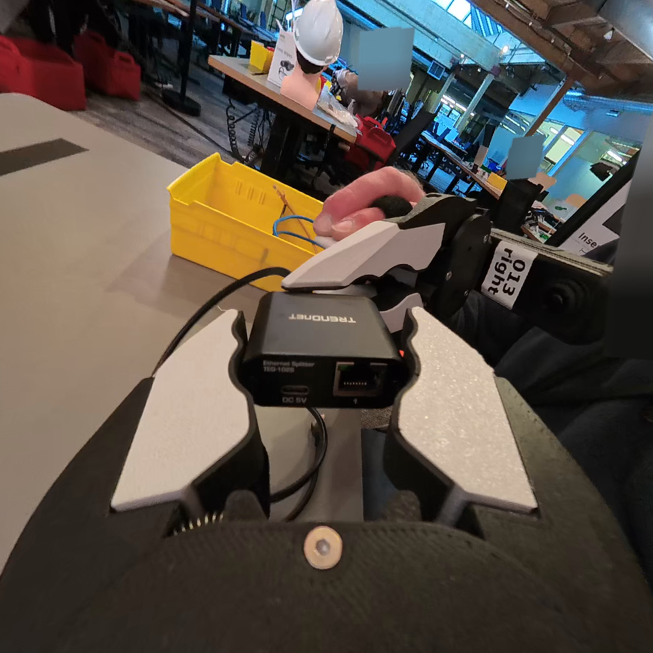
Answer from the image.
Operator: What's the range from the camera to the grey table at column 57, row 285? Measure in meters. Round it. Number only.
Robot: 0.35
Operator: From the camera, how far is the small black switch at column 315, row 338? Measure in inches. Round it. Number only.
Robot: 4
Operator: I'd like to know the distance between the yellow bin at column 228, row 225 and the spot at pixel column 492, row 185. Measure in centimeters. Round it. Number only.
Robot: 392
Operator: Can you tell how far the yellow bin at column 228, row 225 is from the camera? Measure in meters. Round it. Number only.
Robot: 0.43
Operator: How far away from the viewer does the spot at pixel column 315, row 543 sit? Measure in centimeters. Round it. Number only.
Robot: 5
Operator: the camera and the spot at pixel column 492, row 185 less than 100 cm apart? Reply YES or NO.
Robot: NO
